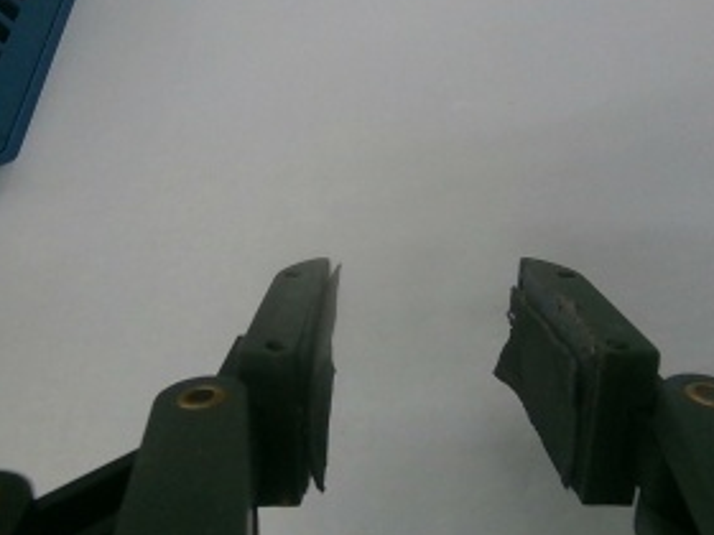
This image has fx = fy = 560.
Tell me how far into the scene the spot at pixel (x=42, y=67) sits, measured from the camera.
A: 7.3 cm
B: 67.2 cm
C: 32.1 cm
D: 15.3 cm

C

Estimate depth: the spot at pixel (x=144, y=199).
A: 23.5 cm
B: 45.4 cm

A

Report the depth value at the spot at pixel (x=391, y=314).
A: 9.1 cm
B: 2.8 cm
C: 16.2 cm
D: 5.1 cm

C

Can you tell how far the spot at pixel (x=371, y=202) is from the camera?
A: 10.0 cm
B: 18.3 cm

B

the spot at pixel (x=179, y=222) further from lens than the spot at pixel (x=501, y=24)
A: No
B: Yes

B

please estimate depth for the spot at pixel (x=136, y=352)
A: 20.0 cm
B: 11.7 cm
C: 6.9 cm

A

